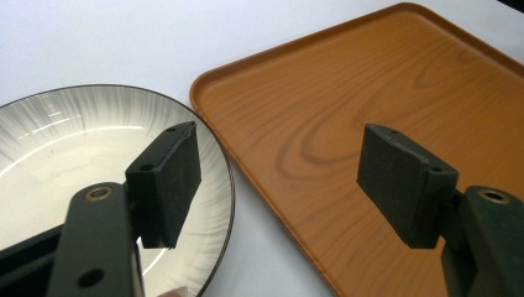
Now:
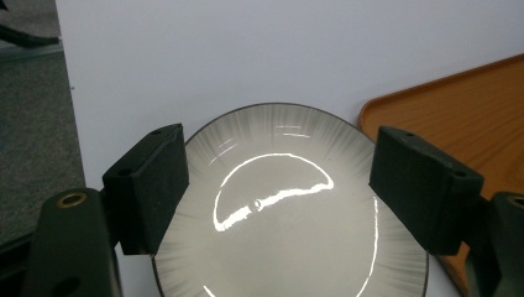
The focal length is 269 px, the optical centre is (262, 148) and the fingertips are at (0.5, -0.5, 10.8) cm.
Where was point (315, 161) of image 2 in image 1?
[136, 140]
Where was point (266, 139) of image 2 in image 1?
[75, 124]
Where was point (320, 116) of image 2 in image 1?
[131, 94]
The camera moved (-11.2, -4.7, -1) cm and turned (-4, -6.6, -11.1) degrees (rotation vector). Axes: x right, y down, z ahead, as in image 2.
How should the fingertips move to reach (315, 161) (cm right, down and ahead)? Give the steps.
Match in image 1: (136, 140)
Lens distortion: small
Corrected for the turn = (136, 140) rotated by (4, 6.6, 11.1) degrees = (177, 102)
Parallax in x = 177 − 315 = -138 px
Pixels from centre = 177 − 262 = -85 px
Depth = (focal length × move right − pixels from centre × move ahead) / parallax = (269 × (-11.2) − (-85) × (-1)) / (-138) = (-3012.8 − 85) / (-138) = -3097.8 / (-138) = 22.4 cm
Right of the camera = (x − centre x) × depth / focal length = (315 − 262) × 22.4 / 269 = 4.4 cm
Down from the camera = (y − centre y) × depth / focal length = (161 − 148) × 22.4 / 269 = 1.1 cm
From the fingertips = (right, down, depth) − fingertips = (4.4, 1.1, 22.4) − (0.5, -0.5, 10.8) = (3.9, 1.6, 11.6) cm
Between the fingers? no
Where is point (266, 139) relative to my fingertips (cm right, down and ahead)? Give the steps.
Match in image 1: (75, 124)
Lens distortion: small
Corrected for the turn = (75, 124) rotated by (4, 6.6, 11.1) degrees = (125, 76)
Parallax in x = 125 − 266 = -141 px
Pixels from centre = 125 − 262 = -137 px
Depth = (focal length × move right − pixels from centre × move ahead) / parallax = (269 × (-11.2) − (-137) × (-1)) / (-141) = (-3012.8 − 137) / (-141) = -3149.8 / (-141) = 22.3 cm
Right of the camera = (x − centre x) × depth / focal length = (266 − 262) × 22.3 / 269 = 0.3 cm
Down from the camera = (y − centre y) × depth / focal length = (139 − 148) × 22.3 / 269 = -0.7 cm
From the fingertips = (right, down, depth) − fingertips = (0.3, -0.7, 22.3) − (0.5, -0.5, 10.8) = (-0.2, -0.2, 11.5) cm
Between the fingers? no
